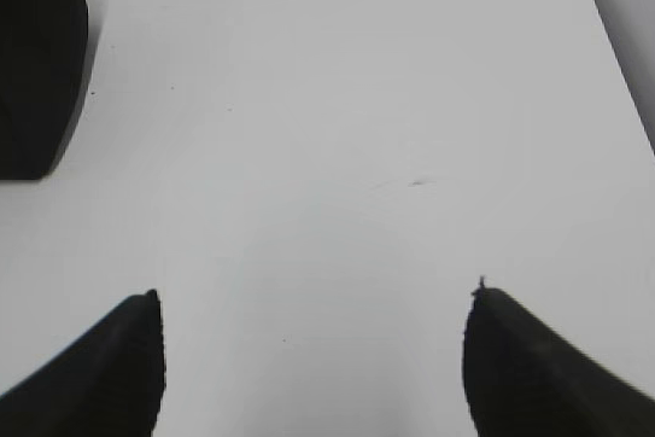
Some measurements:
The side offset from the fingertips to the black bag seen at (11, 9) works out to 166 mm to the left.
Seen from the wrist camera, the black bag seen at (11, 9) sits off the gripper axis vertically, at 40 mm up.
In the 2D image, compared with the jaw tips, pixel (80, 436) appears lower.
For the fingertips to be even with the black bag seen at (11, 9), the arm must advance 256 mm.
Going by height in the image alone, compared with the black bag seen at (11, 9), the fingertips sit lower.
